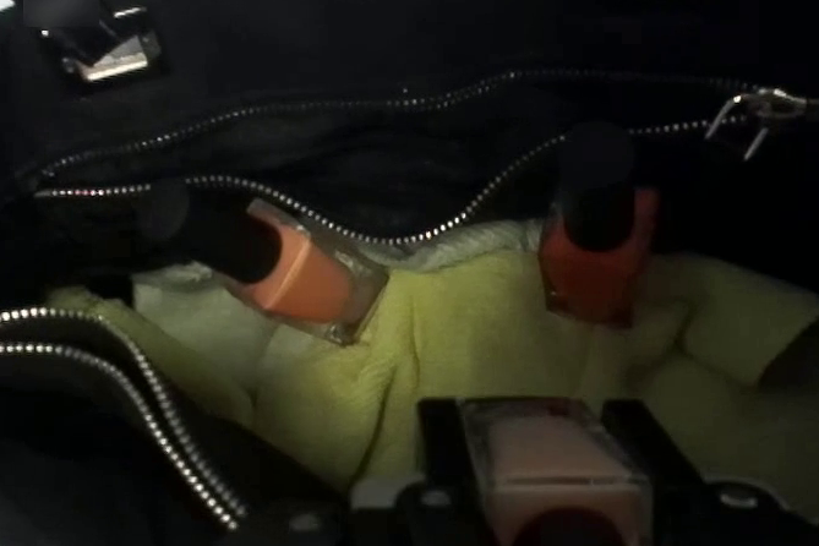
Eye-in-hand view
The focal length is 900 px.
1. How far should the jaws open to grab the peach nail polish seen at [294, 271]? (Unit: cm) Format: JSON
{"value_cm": 2.6}
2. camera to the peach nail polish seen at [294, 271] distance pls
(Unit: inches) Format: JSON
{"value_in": 9.6}
